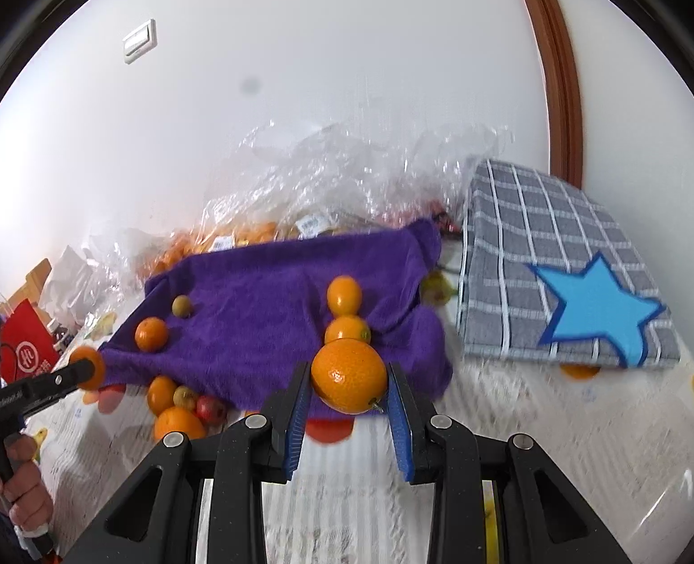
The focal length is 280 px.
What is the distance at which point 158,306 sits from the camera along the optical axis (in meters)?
0.30

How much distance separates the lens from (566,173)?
0.39m

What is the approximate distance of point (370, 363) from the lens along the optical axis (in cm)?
10.5

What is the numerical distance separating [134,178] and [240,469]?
0.67 m

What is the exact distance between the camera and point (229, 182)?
1.415 ft

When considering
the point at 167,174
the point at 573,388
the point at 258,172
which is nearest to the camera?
the point at 573,388

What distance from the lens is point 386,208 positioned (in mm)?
363

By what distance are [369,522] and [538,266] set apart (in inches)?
10.46

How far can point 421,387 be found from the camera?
0.15 m

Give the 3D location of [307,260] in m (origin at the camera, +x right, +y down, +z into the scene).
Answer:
(-0.048, -0.027, 0.340)

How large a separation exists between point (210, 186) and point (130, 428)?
0.41m

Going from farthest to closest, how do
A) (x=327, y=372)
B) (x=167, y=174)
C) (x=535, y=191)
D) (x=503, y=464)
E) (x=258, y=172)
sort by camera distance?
(x=167, y=174) → (x=258, y=172) → (x=535, y=191) → (x=327, y=372) → (x=503, y=464)

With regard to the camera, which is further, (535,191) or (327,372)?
(535,191)

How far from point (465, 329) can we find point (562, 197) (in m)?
0.28

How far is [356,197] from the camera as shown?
38.1 cm

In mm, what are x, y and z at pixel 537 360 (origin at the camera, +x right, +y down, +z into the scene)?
(143, 57, 165)

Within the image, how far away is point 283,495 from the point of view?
12.5cm

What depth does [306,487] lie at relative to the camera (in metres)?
0.13

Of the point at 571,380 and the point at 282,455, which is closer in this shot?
the point at 282,455

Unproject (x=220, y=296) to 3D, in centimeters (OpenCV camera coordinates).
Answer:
(-15.8, 1.7, 32.0)

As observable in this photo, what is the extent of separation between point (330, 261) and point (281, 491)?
0.834 ft

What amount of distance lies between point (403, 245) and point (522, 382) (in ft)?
0.62
